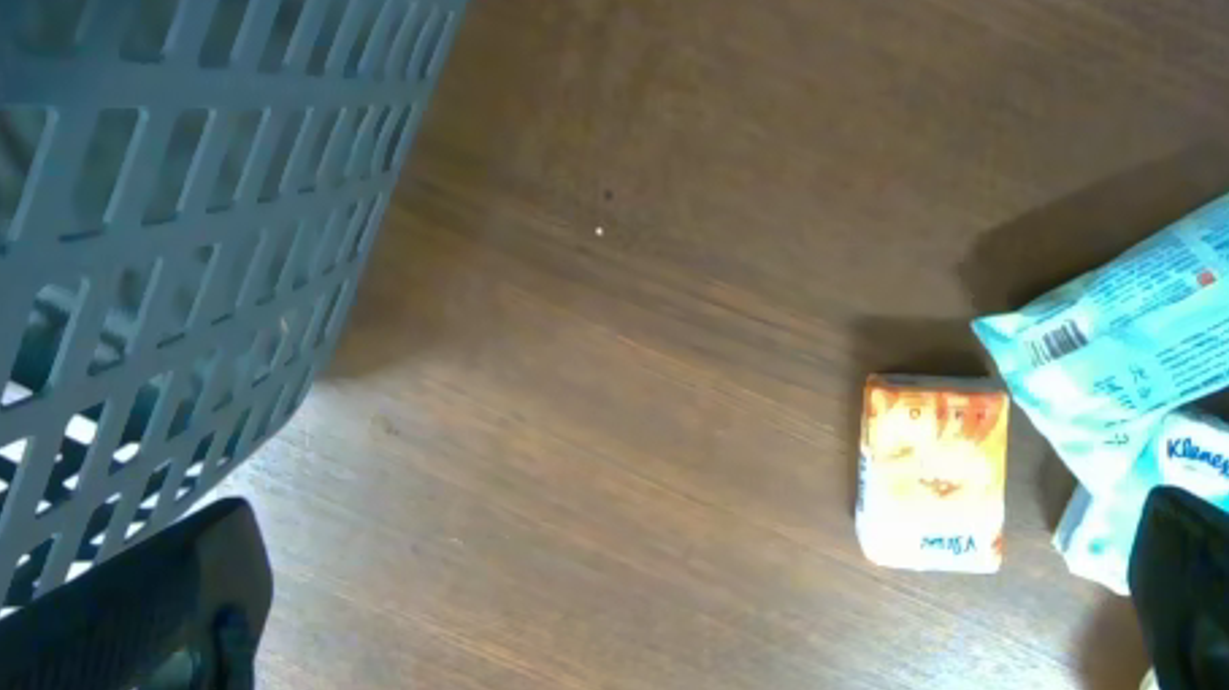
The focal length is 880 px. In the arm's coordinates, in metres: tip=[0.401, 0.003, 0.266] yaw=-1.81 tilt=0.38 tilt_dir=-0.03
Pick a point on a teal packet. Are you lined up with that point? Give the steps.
Teal packet: pixel (1162, 317)
Where the gripper would land: (763, 259)
Offset right in the picture ≈ 0.148 m
Offset up in the picture ≈ -0.015 m
Picture right, in the arm's axes = (cos(yaw), sin(yaw)) = (cos(-1.81), sin(-1.81)) = (-0.237, -0.972)
Picture up, in the arm's axes = (-sin(yaw), cos(yaw)) = (0.972, -0.237)
Move = offset right * picture right + offset up * picture up = 0.148 * (-0.237, -0.972) + (-0.015) * (0.972, -0.237) = (-0.050, -0.140) m
Goal = tip + move = (0.401, 0.003) + (-0.050, -0.140) = (0.351, -0.137) m
Distance to move = sqrt((-0.050)^2 + (-0.140)^2) = 0.149 m
Lined up (within 0.02 m)? 0.149 >= 0.02, so no
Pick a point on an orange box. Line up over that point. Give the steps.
Orange box: pixel (932, 472)
Where the gripper would land: (763, 259)
Offset right in the picture ≈ 0.068 m
Offset up in the picture ≈ -0.080 m
Picture right, in the arm's axes = (cos(yaw), sin(yaw)) = (cos(-1.81), sin(-1.81)) = (-0.237, -0.972)
Picture up, in the arm's axes = (-sin(yaw), cos(yaw)) = (0.972, -0.237)
Move = offset right * picture right + offset up * picture up = 0.068 * (-0.237, -0.972) + (-0.080) * (0.972, -0.237) = (-0.094, -0.047) m
Goal = tip + move = (0.401, 0.003) + (-0.094, -0.047) = (0.307, -0.044) m
Distance to move = sqrt((-0.094)^2 + (-0.047)^2) = 0.105 m
Lined up to begin with (within 0.02 m)? 0.105 >= 0.02, so no
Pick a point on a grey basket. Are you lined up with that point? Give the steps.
Grey basket: pixel (166, 150)
Where the gripper would land: (763, 259)
Offset right in the picture ≈ -0.130 m
Offset up in the picture ≈ 0.043 m
Picture right, in the arm's axes = (cos(yaw), sin(yaw)) = (cos(-1.81), sin(-1.81)) = (-0.237, -0.972)
Picture up, in the arm's axes = (-sin(yaw), cos(yaw)) = (0.972, -0.237)
Move = offset right * picture right + offset up * picture up = -0.130 * (-0.237, -0.972) + 0.043 * (0.972, -0.237) = (0.073, 0.116) m
Goal = tip + move = (0.401, 0.003) + (0.073, 0.116) = (0.474, 0.119) m
Distance to move = sqrt(0.073^2 + 0.116^2) = 0.137 m
Lined up (within 0.02 m)? 0.137 >= 0.02, so no
